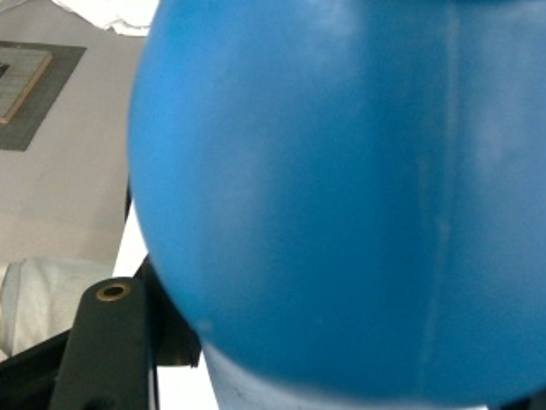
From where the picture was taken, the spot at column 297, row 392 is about 6.4 cm away.
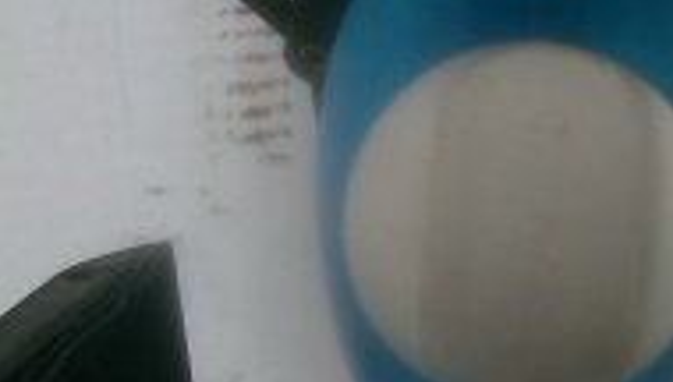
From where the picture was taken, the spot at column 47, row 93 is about 38.0 cm away.
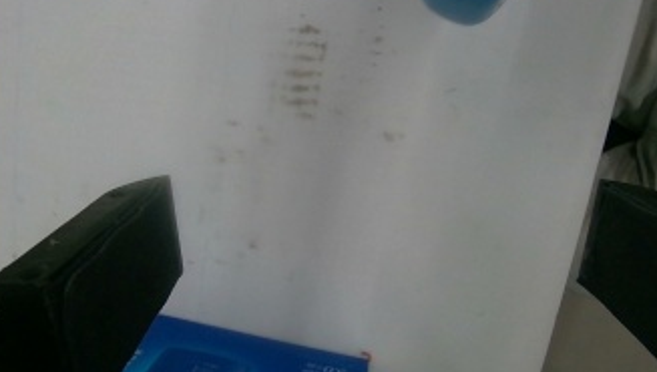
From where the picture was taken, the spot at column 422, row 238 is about 35.2 cm away.
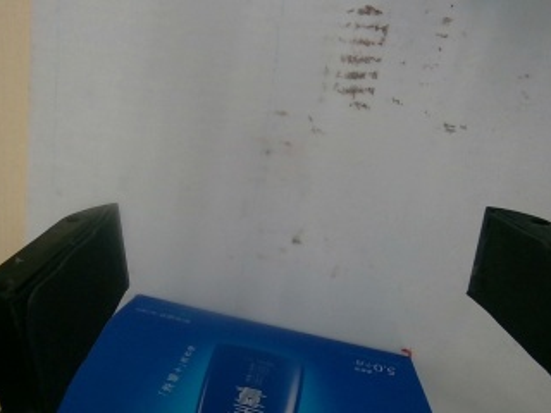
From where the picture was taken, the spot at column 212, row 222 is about 31.3 cm away.
